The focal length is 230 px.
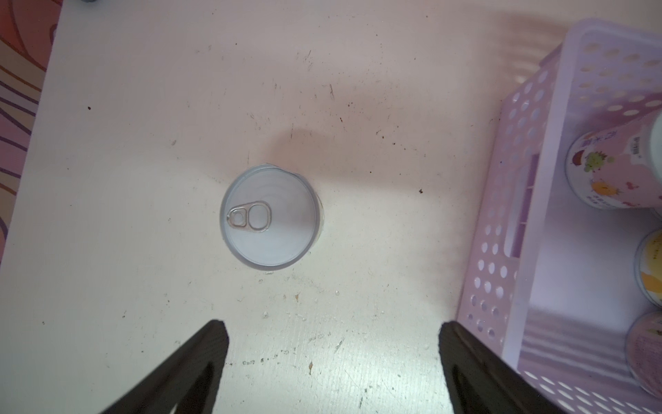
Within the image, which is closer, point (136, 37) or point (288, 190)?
point (288, 190)

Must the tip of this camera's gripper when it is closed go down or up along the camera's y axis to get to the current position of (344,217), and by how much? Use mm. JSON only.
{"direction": "up", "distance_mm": 37}

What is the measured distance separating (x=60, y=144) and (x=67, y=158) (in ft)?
0.055

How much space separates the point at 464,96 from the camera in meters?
0.241

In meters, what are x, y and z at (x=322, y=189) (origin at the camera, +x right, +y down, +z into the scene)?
(-0.010, -0.013, 0.236)

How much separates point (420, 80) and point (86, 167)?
0.360 m

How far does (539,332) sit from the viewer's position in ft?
0.728

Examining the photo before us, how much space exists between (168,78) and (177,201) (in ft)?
0.409

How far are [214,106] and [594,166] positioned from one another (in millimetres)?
369

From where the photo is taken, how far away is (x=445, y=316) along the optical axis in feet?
0.736

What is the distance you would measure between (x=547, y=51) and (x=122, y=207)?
0.468m

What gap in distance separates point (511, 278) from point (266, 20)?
0.318m

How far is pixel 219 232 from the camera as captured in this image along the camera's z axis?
0.234m

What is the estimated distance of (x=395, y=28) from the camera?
0.248 m

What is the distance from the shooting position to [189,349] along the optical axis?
80 millimetres

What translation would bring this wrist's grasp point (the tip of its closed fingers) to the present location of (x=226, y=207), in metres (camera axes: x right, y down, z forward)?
(-0.080, -0.048, 0.080)

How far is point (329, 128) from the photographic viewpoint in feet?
0.789

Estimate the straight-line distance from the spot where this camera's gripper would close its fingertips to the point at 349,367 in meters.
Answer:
0.161

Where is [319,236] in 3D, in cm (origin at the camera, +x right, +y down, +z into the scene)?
(-1.3, 3.1, 23.2)

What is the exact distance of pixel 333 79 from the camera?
0.245 meters

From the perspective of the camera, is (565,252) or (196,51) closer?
(565,252)

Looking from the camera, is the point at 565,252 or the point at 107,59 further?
the point at 107,59

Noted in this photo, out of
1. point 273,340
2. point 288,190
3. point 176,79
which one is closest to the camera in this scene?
point 288,190

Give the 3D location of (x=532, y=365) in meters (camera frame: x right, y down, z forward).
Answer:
(0.190, 0.143, 0.219)

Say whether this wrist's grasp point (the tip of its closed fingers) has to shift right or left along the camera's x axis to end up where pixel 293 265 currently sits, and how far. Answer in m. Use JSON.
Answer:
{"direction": "left", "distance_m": 0.039}

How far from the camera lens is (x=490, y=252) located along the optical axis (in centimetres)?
19.4

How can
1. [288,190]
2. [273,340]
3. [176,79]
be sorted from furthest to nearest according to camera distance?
[176,79] → [273,340] → [288,190]
